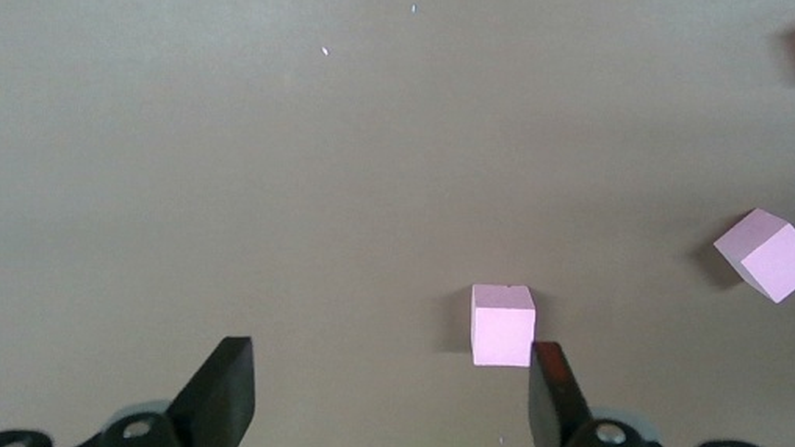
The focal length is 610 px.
Could you tell me the width of the light pink block at (503,307) (centimetres)? Reply in plain English.
Maybe 6.3 centimeters.
From the camera, how far is the light pink block at (503,307) (centimetres)? Reply in plain English.
60.8 centimeters from the camera.
